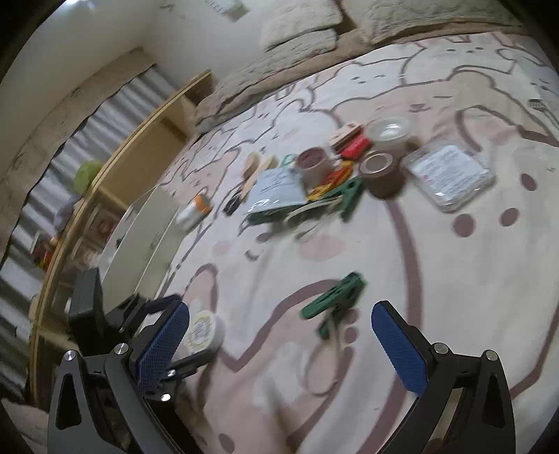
Estimate, in the real 3D scene, the distance from the green clip near (332, 300) to the point at (328, 147). Approximately 20.3 cm.
What distance separates the green clip near (332, 300) from the camera? Approximately 13.9 cm.
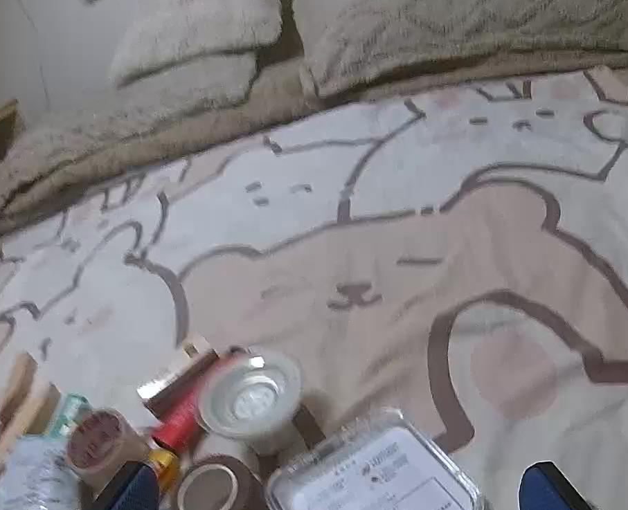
Estimate, in the real 3D scene, the distance from the brown tape roll near (217, 507) to the point at (577, 153). Approximately 40.3 cm.
What distance separates the red tube near (185, 421) from the camera? Approximately 21.1 cm.
